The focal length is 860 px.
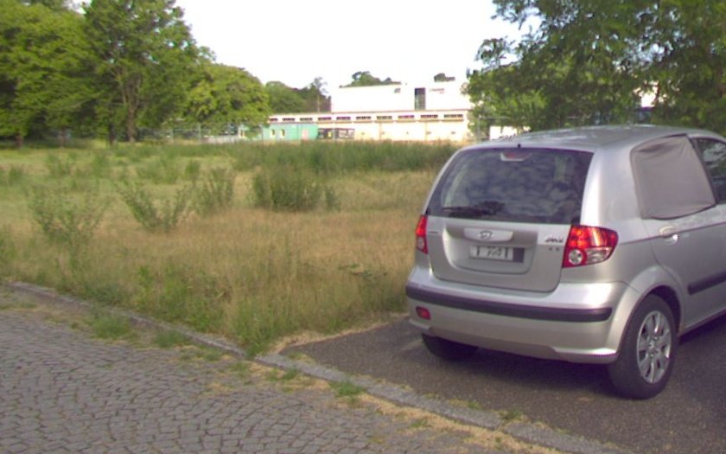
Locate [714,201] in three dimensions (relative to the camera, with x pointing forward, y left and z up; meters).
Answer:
(5.22, -2.22, 0.13)

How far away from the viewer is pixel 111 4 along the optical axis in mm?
55643

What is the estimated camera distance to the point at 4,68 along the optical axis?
215 ft

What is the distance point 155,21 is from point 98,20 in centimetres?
318

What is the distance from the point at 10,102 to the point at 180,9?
728 inches

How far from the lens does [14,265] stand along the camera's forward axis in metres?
10.2

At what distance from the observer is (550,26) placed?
11323 mm

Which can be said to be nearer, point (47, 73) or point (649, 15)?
point (649, 15)

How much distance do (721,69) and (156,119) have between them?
173 ft

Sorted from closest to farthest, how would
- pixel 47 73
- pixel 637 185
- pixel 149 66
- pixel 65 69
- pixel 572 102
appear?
pixel 637 185, pixel 572 102, pixel 149 66, pixel 65 69, pixel 47 73

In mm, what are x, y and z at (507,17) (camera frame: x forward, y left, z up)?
(12337, -2102, 2967)

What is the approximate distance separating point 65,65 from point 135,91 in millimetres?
6857

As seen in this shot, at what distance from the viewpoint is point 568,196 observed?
5046 millimetres

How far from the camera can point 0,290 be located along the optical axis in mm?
9711

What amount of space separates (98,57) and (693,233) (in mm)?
55588

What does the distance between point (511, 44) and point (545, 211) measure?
21.1 feet

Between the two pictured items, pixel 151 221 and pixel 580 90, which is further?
pixel 151 221

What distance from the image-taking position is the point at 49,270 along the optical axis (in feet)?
31.1

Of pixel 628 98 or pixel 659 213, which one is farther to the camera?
pixel 628 98

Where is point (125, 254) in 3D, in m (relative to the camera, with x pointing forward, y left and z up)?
(11.26, 2.77, -0.28)

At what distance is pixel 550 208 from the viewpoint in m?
5.06

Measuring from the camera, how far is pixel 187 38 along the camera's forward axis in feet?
192

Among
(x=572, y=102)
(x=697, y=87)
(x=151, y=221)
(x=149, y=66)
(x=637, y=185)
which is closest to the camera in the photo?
(x=637, y=185)
